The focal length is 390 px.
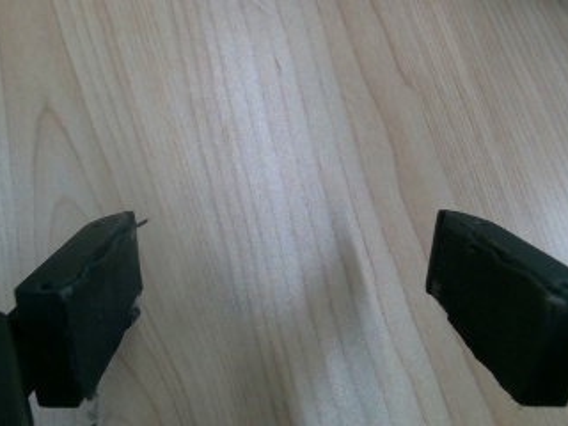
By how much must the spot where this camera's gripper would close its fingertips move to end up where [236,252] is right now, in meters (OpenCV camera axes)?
(-0.015, 0.005, 0.015)

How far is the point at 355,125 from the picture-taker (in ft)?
0.47

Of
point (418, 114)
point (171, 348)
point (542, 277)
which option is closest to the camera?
point (542, 277)

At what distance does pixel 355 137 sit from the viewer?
14.4 centimetres

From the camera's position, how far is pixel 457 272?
0.290ft

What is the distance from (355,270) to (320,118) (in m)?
0.06

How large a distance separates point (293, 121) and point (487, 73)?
0.08 meters

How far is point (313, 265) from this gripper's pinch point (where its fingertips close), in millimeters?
24

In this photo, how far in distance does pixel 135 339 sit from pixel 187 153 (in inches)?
2.47

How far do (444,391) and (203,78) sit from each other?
137 mm

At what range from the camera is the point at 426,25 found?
15.9 cm

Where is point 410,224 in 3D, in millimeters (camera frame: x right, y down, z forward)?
(45, 4, 143)

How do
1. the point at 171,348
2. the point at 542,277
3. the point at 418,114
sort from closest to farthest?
the point at 542,277 < the point at 171,348 < the point at 418,114

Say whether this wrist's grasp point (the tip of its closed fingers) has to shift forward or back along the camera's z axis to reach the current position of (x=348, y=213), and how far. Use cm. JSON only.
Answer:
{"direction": "forward", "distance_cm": 2.6}

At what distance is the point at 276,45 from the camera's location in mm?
144

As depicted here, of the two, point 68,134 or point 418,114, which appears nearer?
point 68,134

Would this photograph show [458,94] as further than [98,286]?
Yes

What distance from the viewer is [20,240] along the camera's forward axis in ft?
0.37

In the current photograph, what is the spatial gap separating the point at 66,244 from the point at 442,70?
14.9 cm

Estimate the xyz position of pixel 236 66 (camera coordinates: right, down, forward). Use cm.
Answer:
(-1.7, -5.3, 13.9)

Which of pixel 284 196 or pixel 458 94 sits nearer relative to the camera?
pixel 284 196

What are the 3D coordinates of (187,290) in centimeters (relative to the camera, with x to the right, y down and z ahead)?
(-3.1, 2.5, 12.2)

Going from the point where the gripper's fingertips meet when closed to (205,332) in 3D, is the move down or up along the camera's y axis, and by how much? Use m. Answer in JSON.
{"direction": "down", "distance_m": 0.030}

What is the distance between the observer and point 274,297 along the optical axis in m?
0.13

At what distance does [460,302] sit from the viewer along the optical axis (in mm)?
88

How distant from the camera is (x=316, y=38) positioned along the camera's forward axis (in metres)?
0.15
